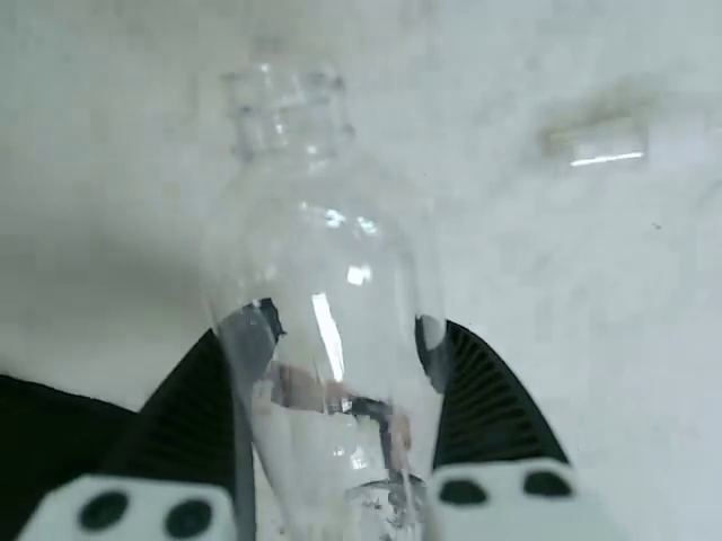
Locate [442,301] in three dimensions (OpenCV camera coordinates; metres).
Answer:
(0.029, 0.013, 0.208)

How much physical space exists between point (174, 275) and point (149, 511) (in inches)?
5.93

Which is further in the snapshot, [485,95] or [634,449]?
[634,449]

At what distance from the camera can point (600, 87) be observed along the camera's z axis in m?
0.170

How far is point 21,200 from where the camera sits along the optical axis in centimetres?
19.6

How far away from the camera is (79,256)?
0.676 feet

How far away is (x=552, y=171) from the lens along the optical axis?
18.3cm

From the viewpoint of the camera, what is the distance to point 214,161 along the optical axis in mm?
187

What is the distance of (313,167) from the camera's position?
166 millimetres

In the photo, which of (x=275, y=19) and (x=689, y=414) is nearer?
(x=275, y=19)

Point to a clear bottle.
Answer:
(316,248)

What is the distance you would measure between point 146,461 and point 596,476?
0.232m

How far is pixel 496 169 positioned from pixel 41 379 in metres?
0.219

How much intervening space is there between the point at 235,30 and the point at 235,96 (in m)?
0.021

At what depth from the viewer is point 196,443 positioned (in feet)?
0.290

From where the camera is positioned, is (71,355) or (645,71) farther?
(71,355)

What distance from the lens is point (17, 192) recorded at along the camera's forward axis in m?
0.195

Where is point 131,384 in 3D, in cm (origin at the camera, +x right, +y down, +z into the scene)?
(-10.9, 5.2, 23.3)
